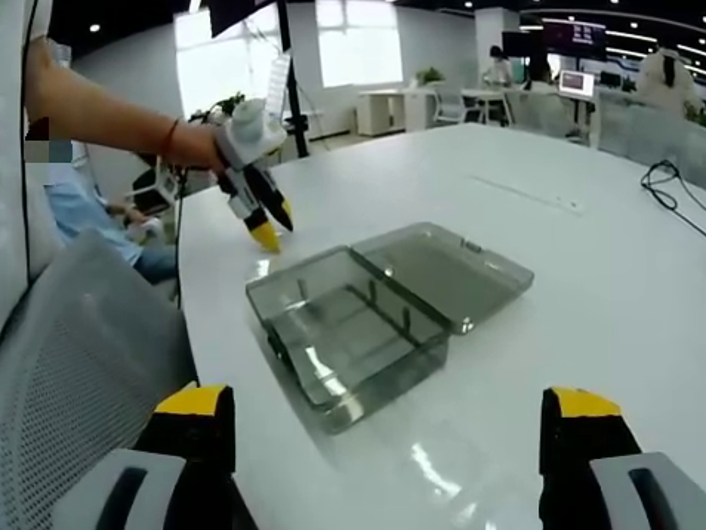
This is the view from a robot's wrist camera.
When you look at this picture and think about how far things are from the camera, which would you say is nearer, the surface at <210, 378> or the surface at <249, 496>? Comparing the surface at <210, 378> and the surface at <249, 496>, the smaller distance from the camera belongs to the surface at <249, 496>.
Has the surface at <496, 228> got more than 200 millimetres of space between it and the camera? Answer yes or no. yes
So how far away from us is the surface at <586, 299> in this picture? From the lens, the surface at <586, 299> is about 259 millimetres away.
